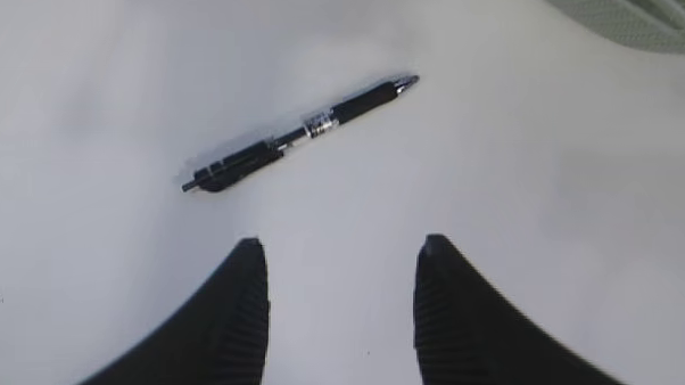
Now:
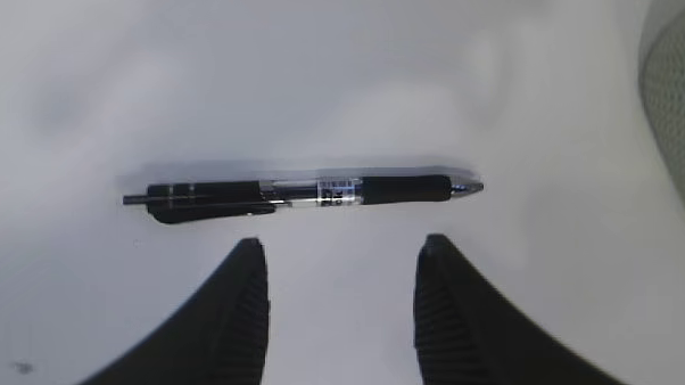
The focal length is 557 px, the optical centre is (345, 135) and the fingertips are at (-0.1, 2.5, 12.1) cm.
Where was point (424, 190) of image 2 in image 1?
[378, 96]
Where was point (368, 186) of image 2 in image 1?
[337, 111]
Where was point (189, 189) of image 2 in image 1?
[220, 164]
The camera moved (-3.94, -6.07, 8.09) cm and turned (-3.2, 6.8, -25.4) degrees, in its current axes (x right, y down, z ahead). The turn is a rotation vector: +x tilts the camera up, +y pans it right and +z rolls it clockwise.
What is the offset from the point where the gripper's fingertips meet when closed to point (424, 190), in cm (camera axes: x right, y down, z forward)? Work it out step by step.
Same point in image 1: (378, 96)
Lens distortion: small
With the camera's turn undone = (378, 96) rotated by (3.2, -6.8, 25.4) degrees = (334, 69)
Shift in y = 69 - 190 = -121 px
Pixels from centre = 69 - 135 = -66 px
Depth = (focal length × move down - pixels from centre × move ahead) / shift = (557 × (-6.07) - (-66) × 8.09) / (-121) = (-3380.99 - (-533.94)) / (-121) = -2847.05 / (-121) = 23.5 cm
Right of the camera = (x - centre x) × depth / focal length = (424 - 345) × 23.5 / 557 = 3.3 cm
Down from the camera = (y - centre y) × depth / focal length = (190 - 135) × 23.5 / 557 = 2.3 cm
Offset = (right, down, depth) - fingertips = (3.3, 2.3, 23.5) - (-0.1, 2.5, 12.1) = (3.4, -0.2, 11.4) cm
Between the fingers? no
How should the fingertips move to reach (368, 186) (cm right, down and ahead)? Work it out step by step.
Same point in image 1: (337, 111)
Lens distortion: small
With the camera's turn undone = (337, 111) rotated by (3.2, -6.8, 25.4) degrees = (291, 65)
Shift in y = 65 - 186 = -121 px
Pixels from centre = 65 - 135 = -70 px
Depth = (focal length × move down - pixels from centre × move ahead) / shift = (557 × (-6.07) - (-70) × 8.09) / (-121) = (-3380.99 - (-566.3)) / (-121) = -2814.69 / (-121) = 23.3 cm
Right of the camera = (x - centre x) × depth / focal length = (368 - 345) × 23.3 / 557 = 1.0 cm
Down from the camera = (y - centre y) × depth / focal length = (186 - 135) × 23.3 / 557 = 2.1 cm
Offset = (right, down, depth) - fingertips = (1.0, 2.1, 23.3) - (-0.1, 2.5, 12.1) = (1.1, -0.4, 11.2) cm
Between the fingers? no
